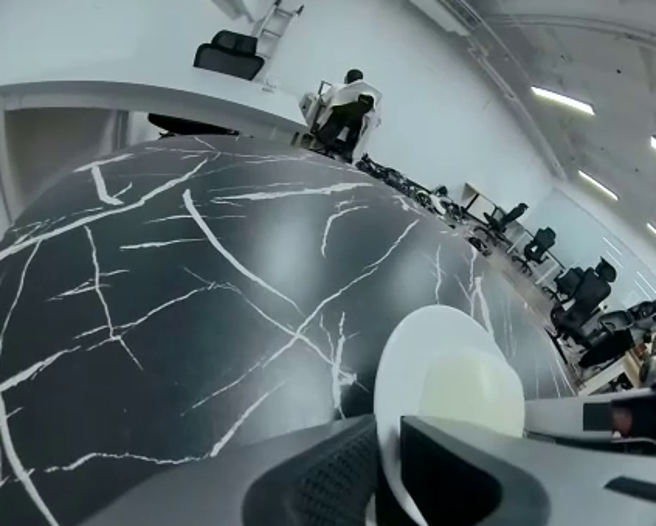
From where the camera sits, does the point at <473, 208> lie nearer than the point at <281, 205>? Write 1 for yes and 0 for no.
0

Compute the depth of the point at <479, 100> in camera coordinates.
Approximately 367cm

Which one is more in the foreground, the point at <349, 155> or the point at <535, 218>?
The point at <349, 155>

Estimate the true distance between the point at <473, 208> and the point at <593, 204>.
Approximately 321cm

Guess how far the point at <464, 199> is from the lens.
Approximately 507cm

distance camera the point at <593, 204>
Approximately 350cm

